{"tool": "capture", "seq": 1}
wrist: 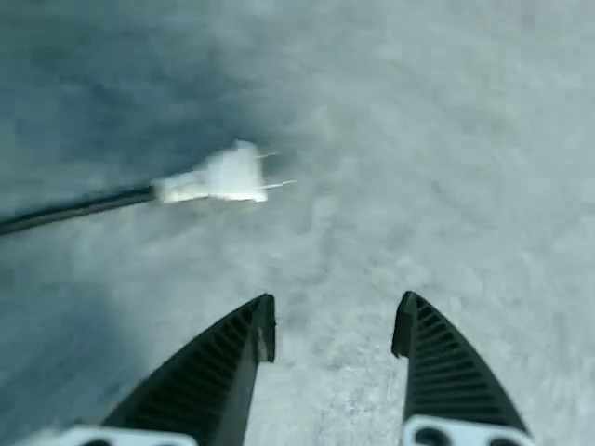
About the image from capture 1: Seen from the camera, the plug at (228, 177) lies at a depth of 6.5 inches.
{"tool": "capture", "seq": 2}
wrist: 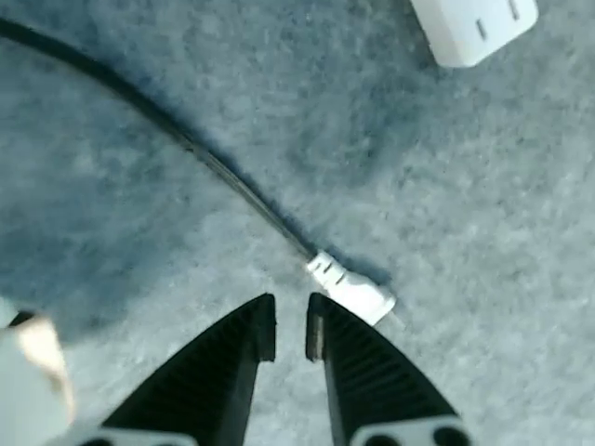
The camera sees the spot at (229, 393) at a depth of 3.4 inches.
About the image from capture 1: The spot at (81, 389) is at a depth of 6.6 inches.
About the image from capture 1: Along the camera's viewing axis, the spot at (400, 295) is 7.5 inches out.
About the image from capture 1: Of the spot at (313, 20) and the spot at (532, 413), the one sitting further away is the spot at (532, 413).
